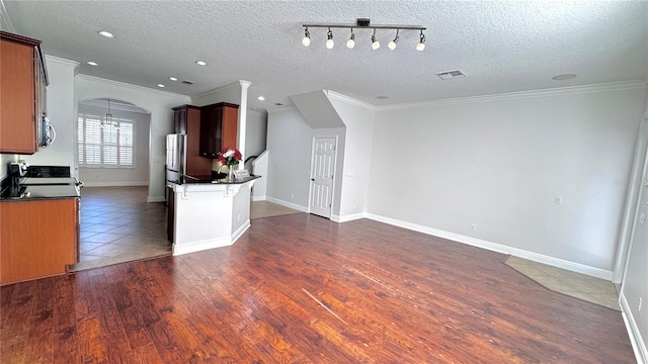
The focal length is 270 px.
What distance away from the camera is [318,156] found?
6.73 metres

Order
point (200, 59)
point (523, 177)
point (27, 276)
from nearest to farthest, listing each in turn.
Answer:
point (27, 276), point (200, 59), point (523, 177)

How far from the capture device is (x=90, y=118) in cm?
897

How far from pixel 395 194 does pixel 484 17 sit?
14.1ft

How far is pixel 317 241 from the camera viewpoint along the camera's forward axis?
187 inches

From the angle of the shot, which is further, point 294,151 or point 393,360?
point 294,151

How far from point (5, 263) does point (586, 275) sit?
7.04 metres

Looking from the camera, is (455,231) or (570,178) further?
(455,231)

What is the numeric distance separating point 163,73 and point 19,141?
2745 millimetres

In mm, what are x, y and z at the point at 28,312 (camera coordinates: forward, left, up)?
(2275, 2469, -1097)

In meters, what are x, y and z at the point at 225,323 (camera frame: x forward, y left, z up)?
(2.33, 0.85, -1.21)

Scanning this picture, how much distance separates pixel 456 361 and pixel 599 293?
2757 mm

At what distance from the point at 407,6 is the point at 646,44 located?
2395 millimetres

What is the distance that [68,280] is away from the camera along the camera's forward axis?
2.85 metres

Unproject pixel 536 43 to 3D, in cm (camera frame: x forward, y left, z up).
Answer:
(269, -210, 137)

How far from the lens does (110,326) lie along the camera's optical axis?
219 cm

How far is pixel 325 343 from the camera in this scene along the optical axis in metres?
2.17

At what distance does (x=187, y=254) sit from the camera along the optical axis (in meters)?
3.78

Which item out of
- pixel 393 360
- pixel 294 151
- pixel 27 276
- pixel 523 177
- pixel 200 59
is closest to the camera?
pixel 393 360

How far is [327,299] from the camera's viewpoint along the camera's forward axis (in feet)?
9.27

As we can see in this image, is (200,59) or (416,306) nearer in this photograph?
(416,306)

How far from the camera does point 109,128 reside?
368 inches

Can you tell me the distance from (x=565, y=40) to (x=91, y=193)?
10593mm
